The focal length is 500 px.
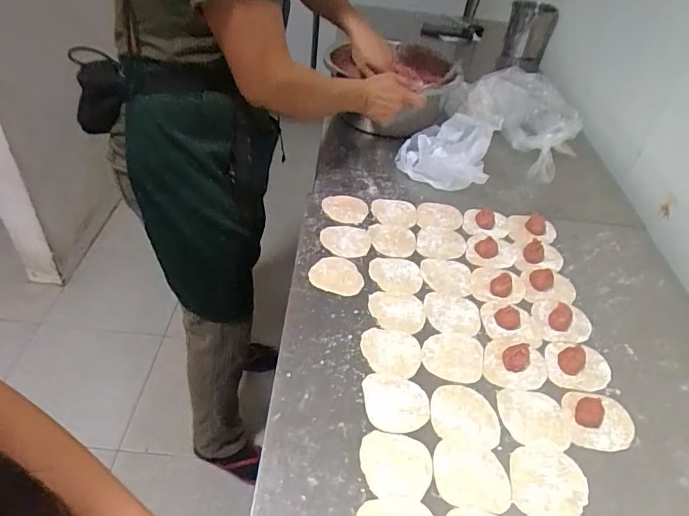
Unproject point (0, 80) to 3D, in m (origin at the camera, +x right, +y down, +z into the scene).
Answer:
(-0.923, -0.476, 1.341)

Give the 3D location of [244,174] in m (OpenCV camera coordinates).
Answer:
(-0.186, -0.154, 0.926)

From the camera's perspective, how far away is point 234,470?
1.263 metres

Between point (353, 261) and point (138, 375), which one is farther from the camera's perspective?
point (138, 375)

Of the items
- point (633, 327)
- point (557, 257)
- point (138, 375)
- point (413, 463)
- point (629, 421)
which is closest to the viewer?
point (413, 463)

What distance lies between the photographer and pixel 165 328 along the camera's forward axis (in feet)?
5.231

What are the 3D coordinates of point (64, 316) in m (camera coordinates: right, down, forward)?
(-0.947, 0.199, 1.664)

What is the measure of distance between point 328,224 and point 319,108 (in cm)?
26.2

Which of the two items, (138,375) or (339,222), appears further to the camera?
(138,375)

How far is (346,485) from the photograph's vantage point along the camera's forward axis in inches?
19.48

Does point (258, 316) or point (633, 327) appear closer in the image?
point (633, 327)

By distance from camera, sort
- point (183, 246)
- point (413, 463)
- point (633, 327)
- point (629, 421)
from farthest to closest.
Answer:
point (183, 246)
point (633, 327)
point (629, 421)
point (413, 463)

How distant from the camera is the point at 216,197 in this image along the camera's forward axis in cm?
92.6

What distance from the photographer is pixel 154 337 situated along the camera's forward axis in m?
1.598

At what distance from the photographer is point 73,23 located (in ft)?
3.914

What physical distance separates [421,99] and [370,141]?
16.3cm

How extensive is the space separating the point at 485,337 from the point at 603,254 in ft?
0.988

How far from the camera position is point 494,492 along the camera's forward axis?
1.651ft

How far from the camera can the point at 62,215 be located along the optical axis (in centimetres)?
155.3

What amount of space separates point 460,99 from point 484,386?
651mm

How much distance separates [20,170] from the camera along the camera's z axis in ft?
4.773

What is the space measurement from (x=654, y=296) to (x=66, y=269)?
1.648 metres

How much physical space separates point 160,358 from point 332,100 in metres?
1.056
